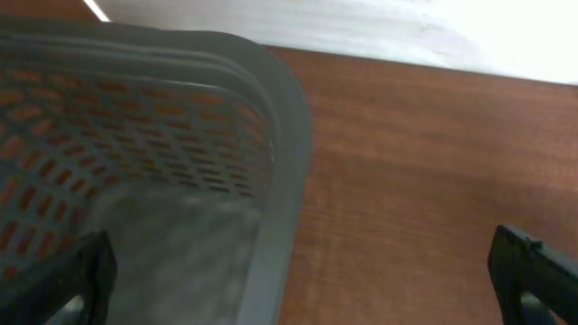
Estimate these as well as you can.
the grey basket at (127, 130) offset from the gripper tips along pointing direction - 218 mm
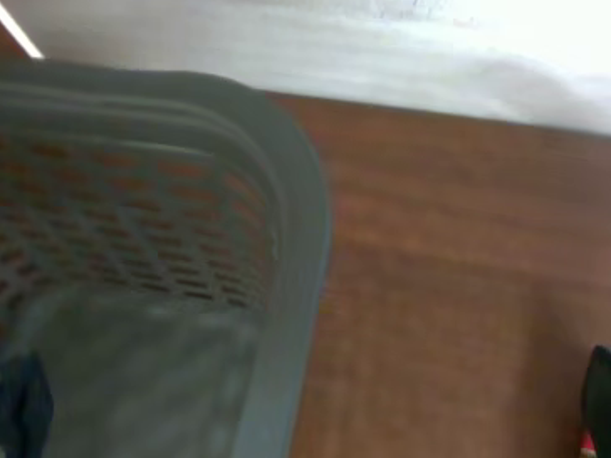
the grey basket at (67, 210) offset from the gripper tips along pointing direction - 218 mm
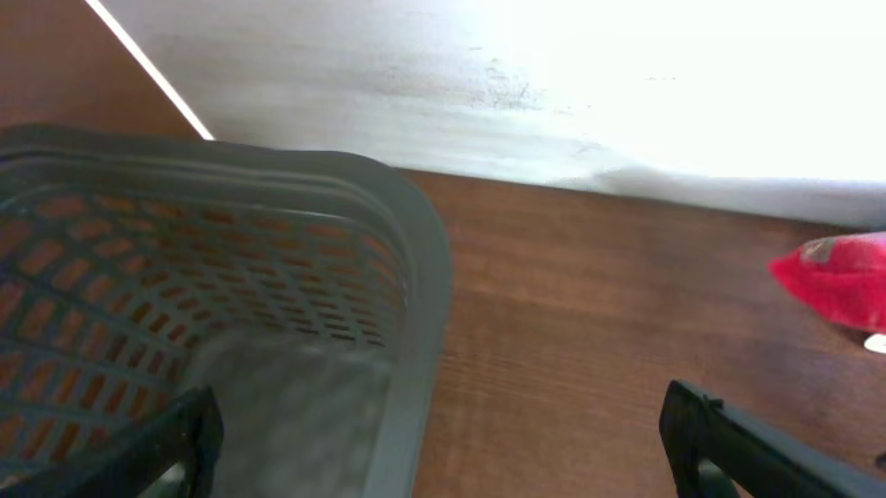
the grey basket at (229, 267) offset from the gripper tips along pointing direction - 220 mm
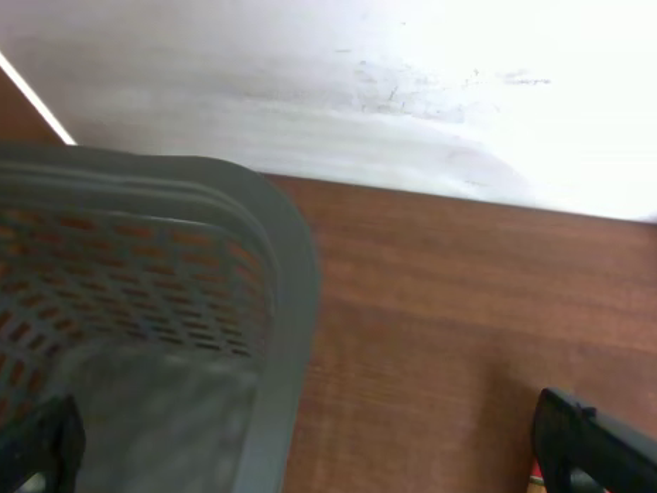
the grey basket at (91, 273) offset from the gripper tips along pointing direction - 215 mm
